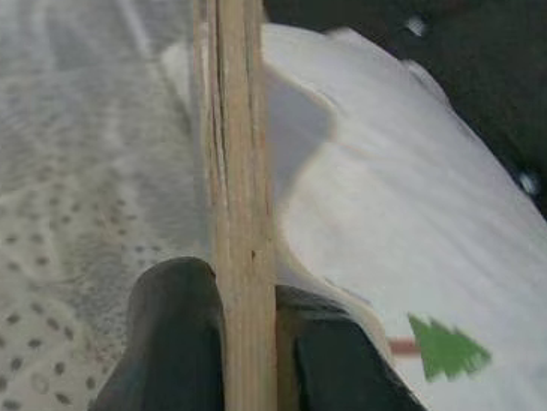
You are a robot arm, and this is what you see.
Please report how much more distance separates the camera from the spot at pixel (18, 395) than from the spot at pixel (237, 357). In cm, please. Just the number. 20.9
depth from camera for the spot at pixel (38, 372)
In cm, please. Just the number. 30.0
I'm checking: the spot at pixel (168, 147) further than 76 centimeters from the camera? True or false? false
Can you tell if the spot at pixel (505, 83) is closer to the camera than the spot at pixel (378, 308)? True or false? false
How far is the spot at pixel (20, 48) from where the picture was taken in cm? Just the number. 50.3
Q: distance between the spot at pixel (20, 48) and the spot at pixel (38, 372) in cm? Just the number. 31.1
